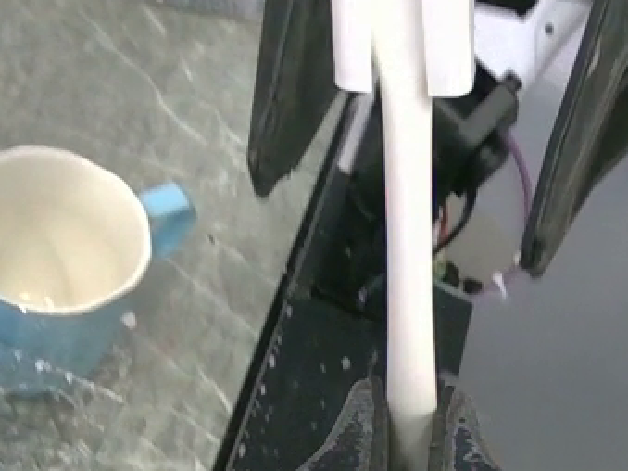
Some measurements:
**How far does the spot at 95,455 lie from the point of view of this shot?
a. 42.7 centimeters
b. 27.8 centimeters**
a. 42.7 centimeters

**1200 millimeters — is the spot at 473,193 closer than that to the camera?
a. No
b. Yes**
b. Yes

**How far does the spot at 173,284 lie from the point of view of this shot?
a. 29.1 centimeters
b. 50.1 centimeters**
b. 50.1 centimeters

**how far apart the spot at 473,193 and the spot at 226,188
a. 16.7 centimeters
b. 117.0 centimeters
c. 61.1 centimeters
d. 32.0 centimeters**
a. 16.7 centimeters

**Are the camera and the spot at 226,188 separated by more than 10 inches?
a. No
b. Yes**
b. Yes

